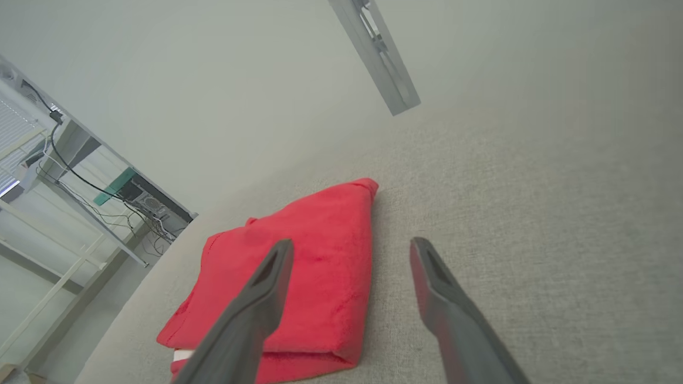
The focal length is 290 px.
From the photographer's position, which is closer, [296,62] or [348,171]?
[348,171]

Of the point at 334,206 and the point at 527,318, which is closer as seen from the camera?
the point at 527,318

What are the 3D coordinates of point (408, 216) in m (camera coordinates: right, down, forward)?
(0.053, 0.019, 0.227)

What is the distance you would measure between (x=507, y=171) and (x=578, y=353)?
0.406 ft

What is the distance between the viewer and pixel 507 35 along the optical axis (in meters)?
0.524

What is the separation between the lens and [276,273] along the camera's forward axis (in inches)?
3.41

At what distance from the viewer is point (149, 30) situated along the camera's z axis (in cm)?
66.7

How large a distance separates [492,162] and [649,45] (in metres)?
0.172

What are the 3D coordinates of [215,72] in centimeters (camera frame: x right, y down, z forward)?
(-31.1, -29.6, 71.4)

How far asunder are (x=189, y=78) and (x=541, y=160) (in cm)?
80.1

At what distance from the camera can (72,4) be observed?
0.639m

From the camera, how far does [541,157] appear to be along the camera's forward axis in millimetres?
194

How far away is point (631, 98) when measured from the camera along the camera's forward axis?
18.9 centimetres

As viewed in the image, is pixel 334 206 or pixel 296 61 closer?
pixel 334 206

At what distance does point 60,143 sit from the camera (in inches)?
40.23

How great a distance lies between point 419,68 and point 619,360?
2.014 feet

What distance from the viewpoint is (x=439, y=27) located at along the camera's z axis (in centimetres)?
55.2

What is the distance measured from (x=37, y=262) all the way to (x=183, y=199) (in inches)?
47.40

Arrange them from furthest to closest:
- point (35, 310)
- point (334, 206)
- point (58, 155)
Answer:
point (35, 310), point (58, 155), point (334, 206)

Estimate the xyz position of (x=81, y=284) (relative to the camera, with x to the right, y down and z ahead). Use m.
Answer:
(-1.468, 0.523, 1.584)

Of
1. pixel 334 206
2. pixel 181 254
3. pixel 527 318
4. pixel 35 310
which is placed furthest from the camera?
pixel 35 310

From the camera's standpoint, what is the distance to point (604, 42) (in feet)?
0.865

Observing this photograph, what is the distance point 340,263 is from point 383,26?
559mm
